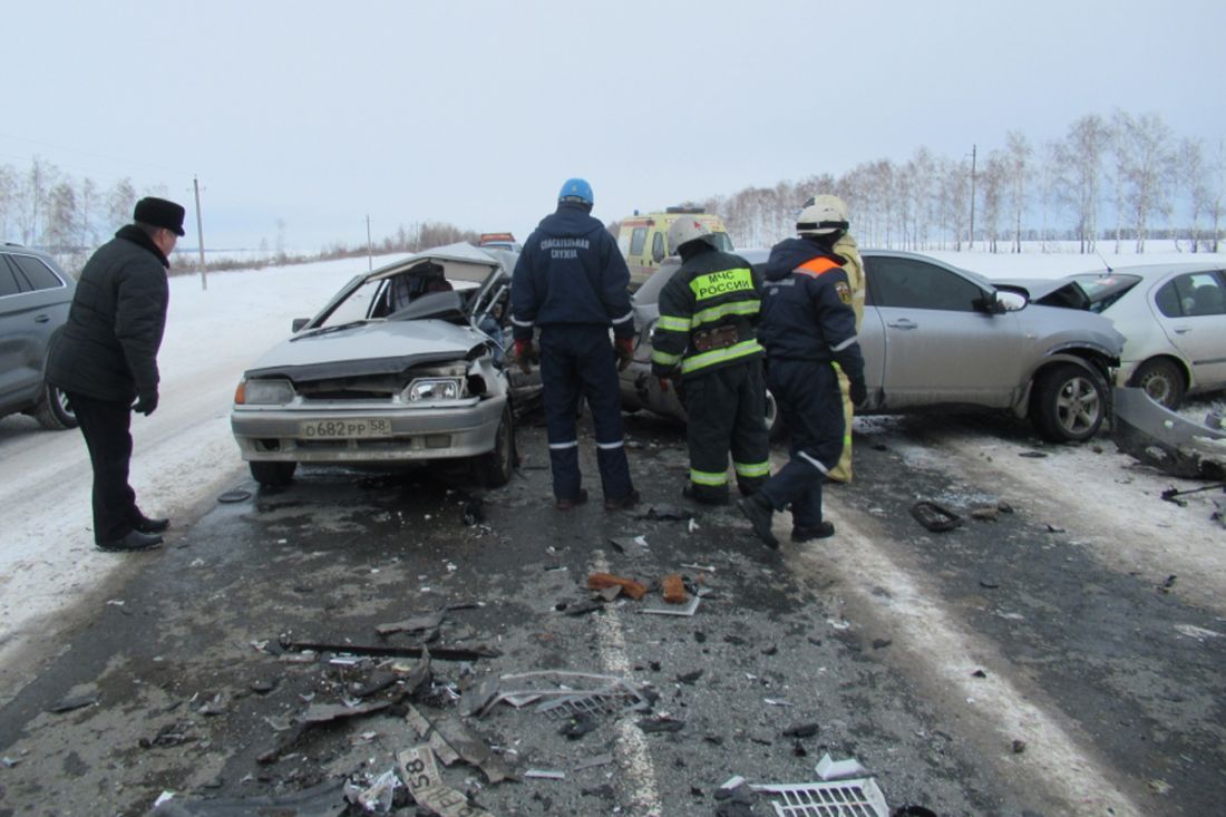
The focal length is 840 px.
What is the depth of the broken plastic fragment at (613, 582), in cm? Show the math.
Edges: (587, 578), (647, 591)
Real size ≈ 30.9 cm
Size in pixels = √((647 − 587)² + (591 − 578)²) = 61 px
Distance = focal length × real size ÷ size in pixels = 840 × 30.9 ÷ 61 = 425.5 cm
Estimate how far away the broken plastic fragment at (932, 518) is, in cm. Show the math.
Edges: (912, 504), (955, 529)
Real size ≈ 32.1 cm
Size in pixels = √((955 − 912)² + (529 − 504)²) = 50 px
Distance = focal length × real size ÷ size in pixels = 840 × 32.1 ÷ 50 = 539.3 cm
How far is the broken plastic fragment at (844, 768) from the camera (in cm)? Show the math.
Edges: (815, 772), (866, 769)
Real size ≈ 16.8 cm
Size in pixels = √((866 − 815)² + (772 − 769)²) = 51 px
Distance = focal length × real size ÷ size in pixels = 840 × 16.8 ÷ 51 = 276.7 cm
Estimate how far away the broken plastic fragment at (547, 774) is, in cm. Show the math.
Edges: (523, 773), (565, 776)
Real size ≈ 13.6 cm
Size in pixels = √((565 − 523)² + (776 − 773)²) = 42 px
Distance = focal length × real size ÷ size in pixels = 840 × 13.6 ÷ 42 = 272.0 cm
